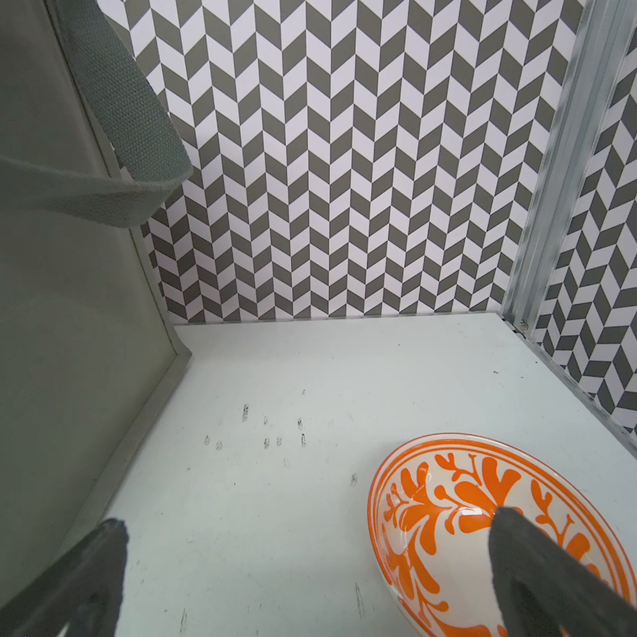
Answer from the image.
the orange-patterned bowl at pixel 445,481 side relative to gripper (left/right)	right
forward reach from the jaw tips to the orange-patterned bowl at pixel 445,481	11.5 centimeters
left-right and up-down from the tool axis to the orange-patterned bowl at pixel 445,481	right: 12.1 centimeters, down: 11.3 centimeters
